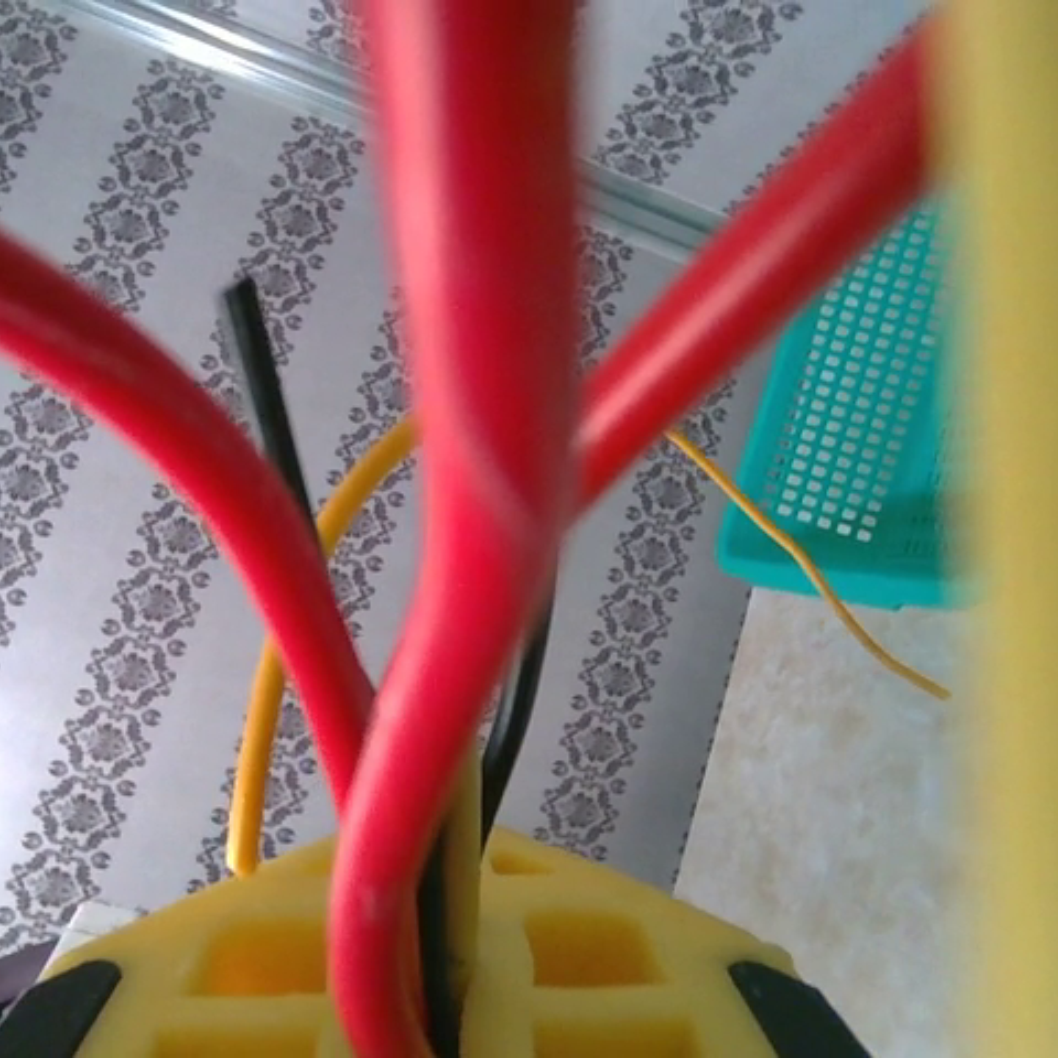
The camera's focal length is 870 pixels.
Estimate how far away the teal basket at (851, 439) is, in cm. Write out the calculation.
True size: about 11.5 cm
Edge pixels: (763, 402), (946, 407)
Size in the image = sqrt((946 - 763)^2 + (407 - 402)^2) = 183 px
Depth = focal length * true size / size in the image = 870 * 11.5 / 183 = 54.7 cm
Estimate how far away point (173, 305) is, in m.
0.748
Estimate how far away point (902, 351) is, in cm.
57.7
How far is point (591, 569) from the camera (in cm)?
78.7
